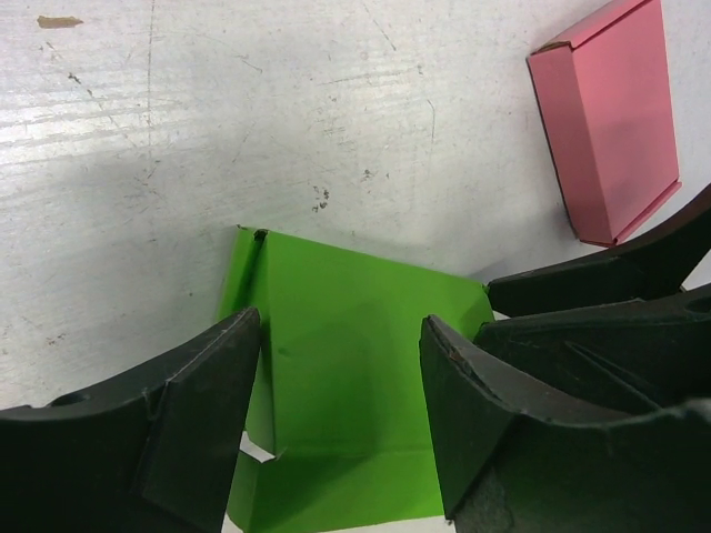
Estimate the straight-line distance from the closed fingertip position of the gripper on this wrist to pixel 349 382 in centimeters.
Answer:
2.2

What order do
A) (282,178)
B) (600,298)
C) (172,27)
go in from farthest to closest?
1. (600,298)
2. (282,178)
3. (172,27)

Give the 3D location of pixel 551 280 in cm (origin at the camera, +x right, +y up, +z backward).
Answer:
(9.8, -0.4, -21.4)

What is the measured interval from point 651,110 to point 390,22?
0.578 feet

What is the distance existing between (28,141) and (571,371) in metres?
0.213

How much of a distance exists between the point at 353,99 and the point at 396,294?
3.53 inches

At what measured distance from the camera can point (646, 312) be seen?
154 millimetres

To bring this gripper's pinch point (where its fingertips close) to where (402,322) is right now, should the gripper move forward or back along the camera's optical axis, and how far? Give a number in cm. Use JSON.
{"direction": "forward", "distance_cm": 3.5}

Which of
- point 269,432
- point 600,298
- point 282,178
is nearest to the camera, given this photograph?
point 269,432

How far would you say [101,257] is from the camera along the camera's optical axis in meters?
0.160

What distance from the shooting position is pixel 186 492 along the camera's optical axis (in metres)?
0.089

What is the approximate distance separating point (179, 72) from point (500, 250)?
0.628 feet

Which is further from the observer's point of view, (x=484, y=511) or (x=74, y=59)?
(x=74, y=59)

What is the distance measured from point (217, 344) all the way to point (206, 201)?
84mm

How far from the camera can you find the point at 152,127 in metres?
0.160

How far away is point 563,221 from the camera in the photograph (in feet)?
0.924

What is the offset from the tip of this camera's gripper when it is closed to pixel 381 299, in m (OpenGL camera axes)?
(0.017, 0.006, -0.033)

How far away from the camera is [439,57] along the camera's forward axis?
0.213 metres

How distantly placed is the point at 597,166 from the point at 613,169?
0.66 inches

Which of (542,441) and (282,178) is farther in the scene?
(282,178)

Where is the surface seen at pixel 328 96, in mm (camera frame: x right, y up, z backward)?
(-11, 77, -190)

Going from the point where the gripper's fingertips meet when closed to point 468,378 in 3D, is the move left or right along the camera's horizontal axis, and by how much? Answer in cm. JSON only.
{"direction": "right", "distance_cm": 2.8}

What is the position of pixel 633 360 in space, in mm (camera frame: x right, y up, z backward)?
(102, -32, -158)

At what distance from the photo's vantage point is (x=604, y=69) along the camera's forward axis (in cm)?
23.5

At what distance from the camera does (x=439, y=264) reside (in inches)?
9.40

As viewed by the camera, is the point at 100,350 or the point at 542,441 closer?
the point at 542,441

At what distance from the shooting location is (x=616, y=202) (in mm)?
262
